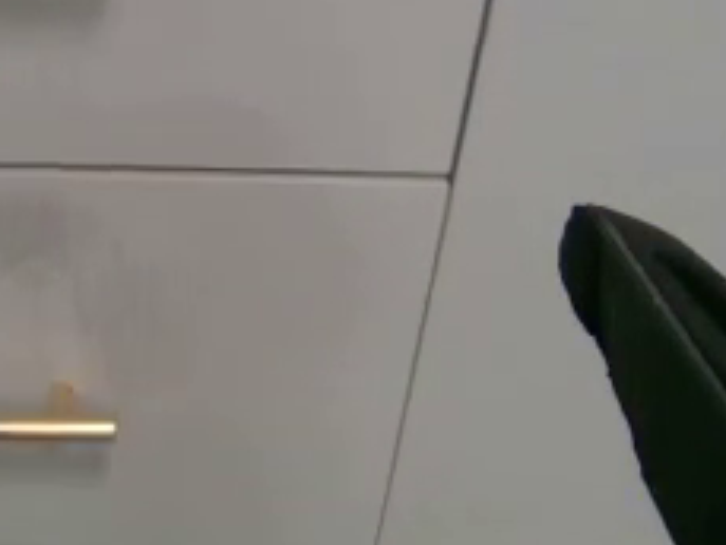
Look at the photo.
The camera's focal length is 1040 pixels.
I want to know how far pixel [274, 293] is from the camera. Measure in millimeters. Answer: 461 millimeters.
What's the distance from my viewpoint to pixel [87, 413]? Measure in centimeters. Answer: 48.1 centimeters.
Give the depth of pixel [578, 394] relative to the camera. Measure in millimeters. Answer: 533 millimeters.
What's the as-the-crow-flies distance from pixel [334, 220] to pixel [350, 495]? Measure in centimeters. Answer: 17.3 centimeters.
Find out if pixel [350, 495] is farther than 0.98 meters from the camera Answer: Nope.
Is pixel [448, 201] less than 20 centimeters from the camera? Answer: Nope.
